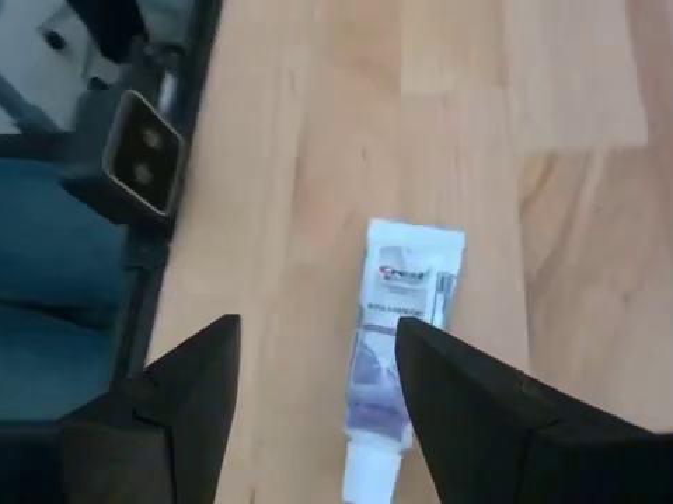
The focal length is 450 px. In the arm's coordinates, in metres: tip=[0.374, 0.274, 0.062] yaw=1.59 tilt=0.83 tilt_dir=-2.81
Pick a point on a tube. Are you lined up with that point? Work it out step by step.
Tube: at (415, 252)
Going straight down, the gripper lands at: (362, 366)
Gap right in the image ≈ 0.022 m
Gap up in the image ≈ 0.044 m
Image right, in the arm's axes = (cos(yaw), sin(yaw)) = (cos(1.59), sin(1.59)) = (-0.019, 1.000)
Image up, in the arm's axes = (-sin(yaw), cos(yaw)) = (-1.000, -0.019)
Move = gap right · image right + gap up · image up = 0.022 · (-0.019, 1.000) + 0.044 · (-1.000, -0.019) = (-0.044, 0.021) m
Target = tip + move = (0.374, 0.274) + (-0.044, 0.021) = (0.330, 0.295) m
Distance to move = √((-0.044)² + 0.021²) = 0.049 m
Lined up (within 0.02 m)? 0.049 ≥ 0.02, so no
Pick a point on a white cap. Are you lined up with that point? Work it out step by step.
White cap: at (370, 462)
Going straight down, the gripper lands at: (362, 366)
Gap right in the image ≈ 0.000 m
Gap up in the image ≈ -0.029 m
Image right, in the arm's axes = (cos(yaw), sin(yaw)) = (cos(1.59), sin(1.59)) = (-0.019, 1.000)
Image up, in the arm's axes = (-sin(yaw), cos(yaw)) = (-1.000, -0.019)
Move = gap right · image right + gap up · image up = 0.000 · (-0.019, 1.000) + (-0.029) · (-1.000, -0.019) = (0.029, 0.001) m
Target = tip + move = (0.374, 0.274) + (0.029, 0.001) = (0.403, 0.275) m
Distance to move = √(0.029² + 0.001²) = 0.029 m
Lined up (within 0.02 m)? 0.029 ≥ 0.02, so no
